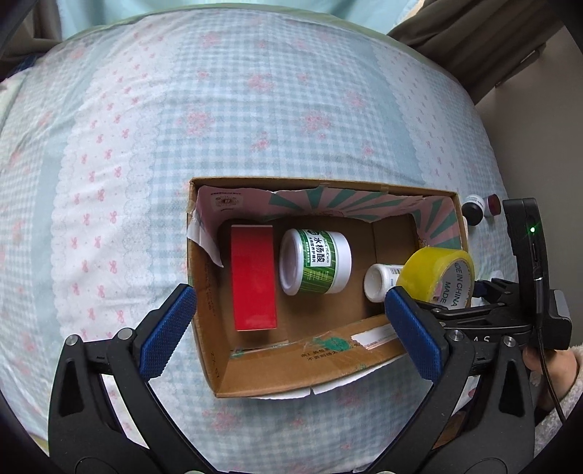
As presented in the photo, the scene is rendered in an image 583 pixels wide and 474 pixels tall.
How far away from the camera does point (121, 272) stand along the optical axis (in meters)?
0.204

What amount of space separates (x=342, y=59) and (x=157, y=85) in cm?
35.5

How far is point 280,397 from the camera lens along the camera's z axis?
0.144m

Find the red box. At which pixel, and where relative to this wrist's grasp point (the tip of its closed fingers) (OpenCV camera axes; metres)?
(253,277), offset (-0.035, 0.016, 0.076)

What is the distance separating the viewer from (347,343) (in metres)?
0.207

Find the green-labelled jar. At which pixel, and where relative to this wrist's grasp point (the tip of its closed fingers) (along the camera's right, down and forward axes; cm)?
(315, 266), offset (2.2, 0.5, 7.2)

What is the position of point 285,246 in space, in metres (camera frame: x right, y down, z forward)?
(-0.006, 0.023, 0.232)

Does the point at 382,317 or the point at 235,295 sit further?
the point at 382,317

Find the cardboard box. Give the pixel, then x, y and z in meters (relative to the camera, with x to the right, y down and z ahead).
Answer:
(255, 379), at (-0.030, 0.131, 0.154)

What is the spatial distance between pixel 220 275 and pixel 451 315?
22.1 cm

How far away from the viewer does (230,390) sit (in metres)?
0.135

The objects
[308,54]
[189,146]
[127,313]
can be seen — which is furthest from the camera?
[308,54]

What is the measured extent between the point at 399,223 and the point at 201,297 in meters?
0.287

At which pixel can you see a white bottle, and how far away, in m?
(379,283), 0.254 m

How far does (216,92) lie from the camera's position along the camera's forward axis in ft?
0.916

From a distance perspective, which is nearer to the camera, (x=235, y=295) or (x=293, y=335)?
(x=235, y=295)

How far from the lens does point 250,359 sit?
19.4 centimetres

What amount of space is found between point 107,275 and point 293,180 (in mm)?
244

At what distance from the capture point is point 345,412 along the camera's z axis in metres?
0.232

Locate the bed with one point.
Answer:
[255,109]

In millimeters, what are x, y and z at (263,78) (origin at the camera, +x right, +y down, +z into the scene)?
(-45, -230, 303)

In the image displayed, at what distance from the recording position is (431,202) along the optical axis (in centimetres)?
26.4
